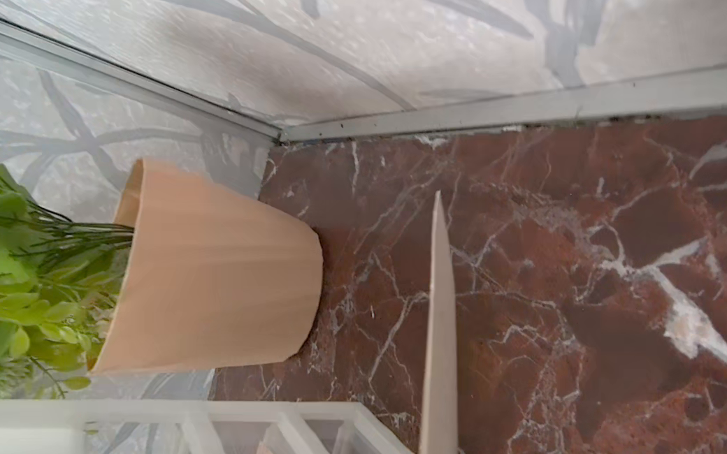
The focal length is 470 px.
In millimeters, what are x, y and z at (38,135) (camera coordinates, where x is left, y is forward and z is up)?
(414, 715, 111)

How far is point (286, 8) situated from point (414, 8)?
11.4 centimetres

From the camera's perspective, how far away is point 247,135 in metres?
0.82

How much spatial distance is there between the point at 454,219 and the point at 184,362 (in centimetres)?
29.1

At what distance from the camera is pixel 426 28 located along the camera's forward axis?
32.9cm

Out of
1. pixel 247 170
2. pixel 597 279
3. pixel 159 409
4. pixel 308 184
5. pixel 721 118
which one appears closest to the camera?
pixel 721 118

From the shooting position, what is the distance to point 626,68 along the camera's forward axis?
0.890 feet

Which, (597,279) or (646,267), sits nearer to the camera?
(646,267)

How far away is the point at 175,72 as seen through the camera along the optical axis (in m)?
0.67

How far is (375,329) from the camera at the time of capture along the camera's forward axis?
0.43m

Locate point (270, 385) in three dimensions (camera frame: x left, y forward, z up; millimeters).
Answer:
(107, 597, -179)

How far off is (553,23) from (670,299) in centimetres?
15.9

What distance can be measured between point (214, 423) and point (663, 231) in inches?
12.26

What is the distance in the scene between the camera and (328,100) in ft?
1.89

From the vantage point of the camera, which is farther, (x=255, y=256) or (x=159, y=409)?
(x=255, y=256)

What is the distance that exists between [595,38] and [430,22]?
0.11 meters

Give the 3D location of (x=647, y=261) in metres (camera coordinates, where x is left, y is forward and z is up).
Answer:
(-0.151, 0.227, -0.017)

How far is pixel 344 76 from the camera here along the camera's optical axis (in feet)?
1.57

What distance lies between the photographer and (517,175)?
322 mm

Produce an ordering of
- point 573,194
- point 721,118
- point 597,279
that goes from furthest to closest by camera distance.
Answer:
point 573,194
point 597,279
point 721,118

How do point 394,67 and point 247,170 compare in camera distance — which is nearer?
point 394,67

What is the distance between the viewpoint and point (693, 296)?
0.667 feet

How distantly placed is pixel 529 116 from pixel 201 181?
31.9 cm
